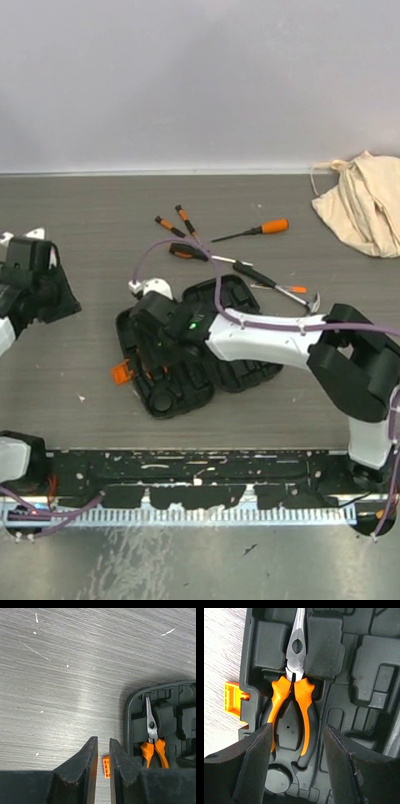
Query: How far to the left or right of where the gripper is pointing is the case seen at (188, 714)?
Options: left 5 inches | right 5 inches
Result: right 5 inches
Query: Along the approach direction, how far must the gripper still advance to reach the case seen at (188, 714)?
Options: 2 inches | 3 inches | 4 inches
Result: 4 inches
